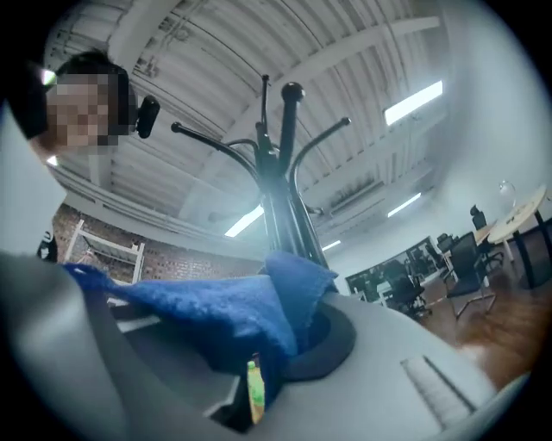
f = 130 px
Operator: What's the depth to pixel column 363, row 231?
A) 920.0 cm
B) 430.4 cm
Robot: B)
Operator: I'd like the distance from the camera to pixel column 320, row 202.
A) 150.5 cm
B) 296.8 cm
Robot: B)
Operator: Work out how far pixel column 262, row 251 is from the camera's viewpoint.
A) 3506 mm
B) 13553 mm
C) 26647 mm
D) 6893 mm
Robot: A)
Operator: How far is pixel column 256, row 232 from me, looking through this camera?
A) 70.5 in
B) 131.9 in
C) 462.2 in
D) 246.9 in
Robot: B)
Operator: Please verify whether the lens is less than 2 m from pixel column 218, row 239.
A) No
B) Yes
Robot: A)
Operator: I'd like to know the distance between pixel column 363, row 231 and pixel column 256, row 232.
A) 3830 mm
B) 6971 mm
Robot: A)
